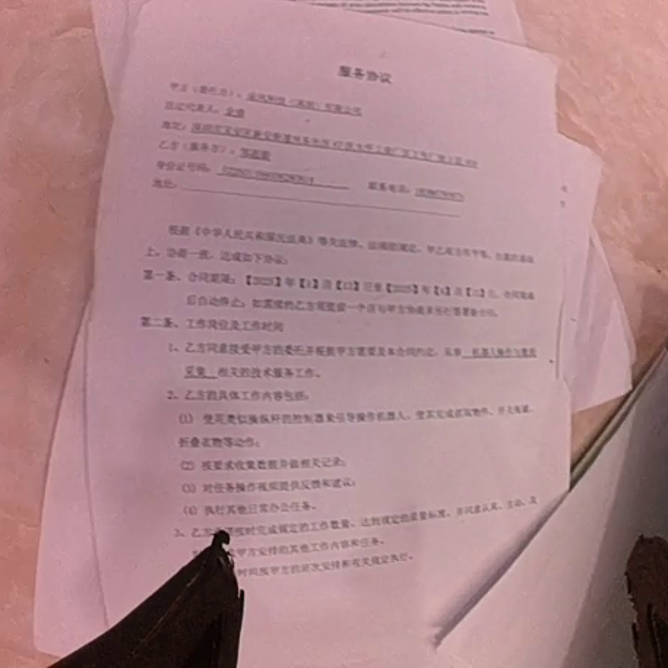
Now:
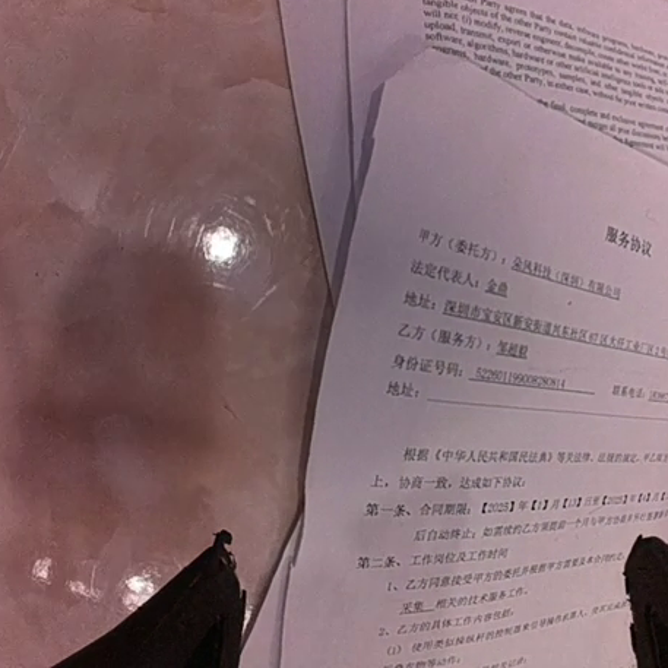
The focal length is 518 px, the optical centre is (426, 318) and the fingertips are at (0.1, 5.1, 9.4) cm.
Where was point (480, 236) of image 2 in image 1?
[218, 81]
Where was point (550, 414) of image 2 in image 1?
[302, 203]
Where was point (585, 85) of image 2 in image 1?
out of view
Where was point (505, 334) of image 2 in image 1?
[246, 143]
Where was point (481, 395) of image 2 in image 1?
[230, 186]
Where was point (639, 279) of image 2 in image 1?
[381, 100]
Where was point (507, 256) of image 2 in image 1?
[243, 92]
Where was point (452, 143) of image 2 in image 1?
[194, 31]
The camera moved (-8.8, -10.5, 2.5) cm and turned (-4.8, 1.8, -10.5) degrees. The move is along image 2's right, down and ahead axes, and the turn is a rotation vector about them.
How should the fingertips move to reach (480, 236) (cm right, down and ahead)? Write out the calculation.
In image 1: (218, 81)
Lens distortion: too large to triangulate
Depth by eye ≈ 15.3 cm
Right of the camera = (x − centre x) × depth / focal length = (480 − 426) × 15.3 / 518 = 1.6 cm
Down from the camera = (y − centre y) × depth / focal length = (236 − 318) × 15.3 / 518 = -2.4 cm
From the fingertips = (right, down, depth) − fingertips = (1.6, -2.4, 15.3) − (0.1, 5.1, 9.4) = (1.5, -7.5, 5.9) cm
Would the fingertips close on that exact spot? no
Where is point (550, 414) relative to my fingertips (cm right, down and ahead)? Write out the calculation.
In image 1: (302, 203)
Lens distortion: small
Without the rotation = (302, 203) rotated by (4.8, -1.8, 10.5) degrees = (309, 133)
Parallax in y = 133 − 414 = -281 px
Pixels from centre = 133 − 318 = -185 px
Depth = (focal length × move down − pixels from centre × move ahead) / parallax = (518 × (-10.5) − (-185) × 2.5) / (-281) = (-5439 − (-462.5)) / (-281) = -4976.5 / (-281) = 17.7 cm
Right of the camera ≈ 4.4 cm
Down from the camera ≈ 3.4 cm
From the fingertips = (right, down, depth) − fingertips = (4.4, 3.4, 17.7) − (0.1, 5.1, 9.4) = (4.3, -1.7, 8.3) cm
Would the fingertips close on that exact spot? no
